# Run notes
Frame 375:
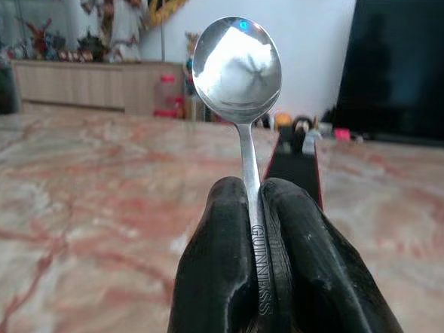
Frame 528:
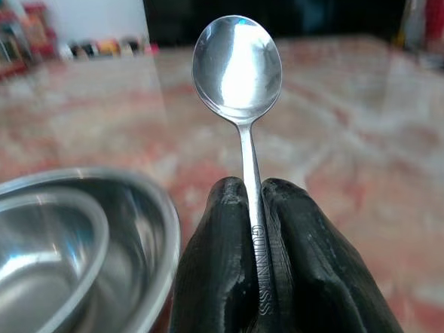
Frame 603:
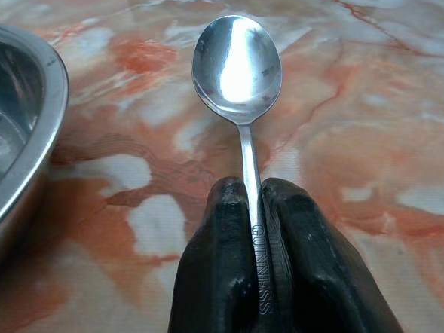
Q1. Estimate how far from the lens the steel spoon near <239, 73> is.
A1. 5.5 inches

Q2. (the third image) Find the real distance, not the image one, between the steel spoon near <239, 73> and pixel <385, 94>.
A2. 3.7 inches

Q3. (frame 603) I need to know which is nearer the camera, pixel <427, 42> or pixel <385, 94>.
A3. pixel <385, 94>

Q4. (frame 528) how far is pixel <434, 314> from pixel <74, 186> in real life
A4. 8.9 inches

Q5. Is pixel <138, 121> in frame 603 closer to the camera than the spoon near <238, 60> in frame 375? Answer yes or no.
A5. no

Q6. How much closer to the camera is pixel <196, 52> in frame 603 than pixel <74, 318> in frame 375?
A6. 4.4 inches

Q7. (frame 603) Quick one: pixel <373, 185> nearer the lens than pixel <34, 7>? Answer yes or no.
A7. yes

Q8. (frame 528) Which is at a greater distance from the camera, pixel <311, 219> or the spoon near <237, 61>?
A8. the spoon near <237, 61>

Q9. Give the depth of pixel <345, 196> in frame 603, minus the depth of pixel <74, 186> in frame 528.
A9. -3.1 inches

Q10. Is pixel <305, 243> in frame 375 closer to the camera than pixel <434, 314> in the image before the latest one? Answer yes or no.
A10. yes

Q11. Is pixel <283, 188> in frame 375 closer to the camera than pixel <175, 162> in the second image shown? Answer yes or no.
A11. yes

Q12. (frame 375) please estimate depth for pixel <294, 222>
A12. 2.8 inches

